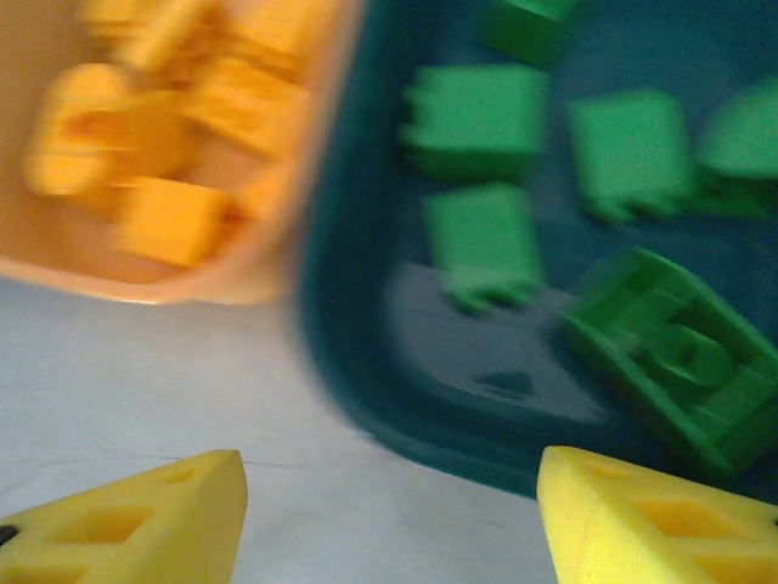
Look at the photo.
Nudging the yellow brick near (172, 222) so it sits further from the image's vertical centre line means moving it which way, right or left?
left
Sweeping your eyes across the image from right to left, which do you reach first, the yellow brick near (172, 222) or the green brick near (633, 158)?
the green brick
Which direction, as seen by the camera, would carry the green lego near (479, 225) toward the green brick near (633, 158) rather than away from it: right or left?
right
